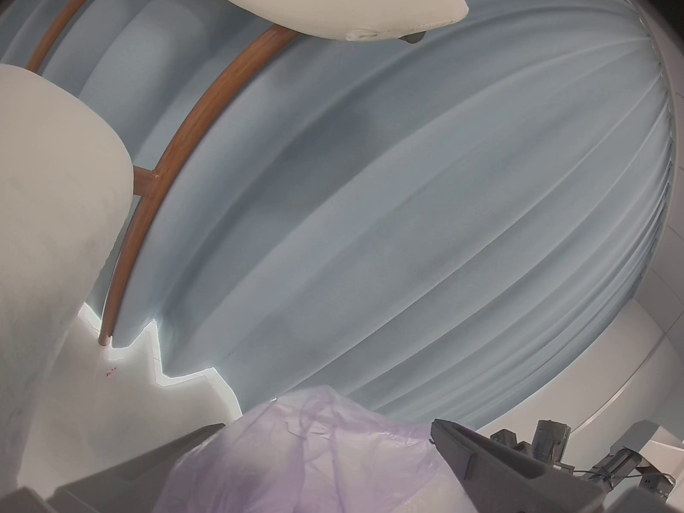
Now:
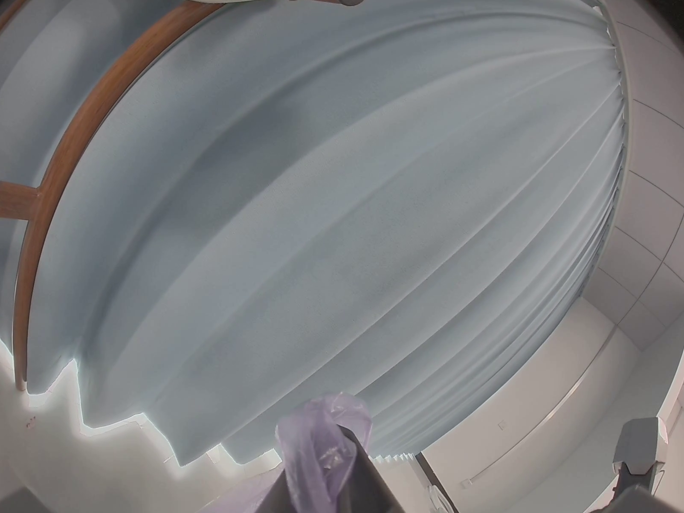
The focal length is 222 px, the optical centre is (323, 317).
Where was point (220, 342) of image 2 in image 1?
[292, 305]
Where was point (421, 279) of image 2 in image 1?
[466, 259]
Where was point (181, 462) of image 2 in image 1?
[243, 411]
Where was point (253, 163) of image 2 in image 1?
[333, 161]
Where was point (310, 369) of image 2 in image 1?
[368, 330]
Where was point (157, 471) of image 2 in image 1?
[220, 419]
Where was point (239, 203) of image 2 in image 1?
[325, 192]
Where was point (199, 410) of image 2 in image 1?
[267, 364]
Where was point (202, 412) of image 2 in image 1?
[269, 366]
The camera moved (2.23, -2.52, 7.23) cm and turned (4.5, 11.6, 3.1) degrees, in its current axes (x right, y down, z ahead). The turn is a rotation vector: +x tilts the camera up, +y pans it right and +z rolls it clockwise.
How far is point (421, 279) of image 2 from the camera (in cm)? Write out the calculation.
In image 1: (466, 259)
Lens distortion: too large to triangulate
Depth by eye ≈ 30.2 cm
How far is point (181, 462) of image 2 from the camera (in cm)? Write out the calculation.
In image 1: (243, 411)
Lens distortion: too large to triangulate
Depth by eye ≈ 40.9 cm
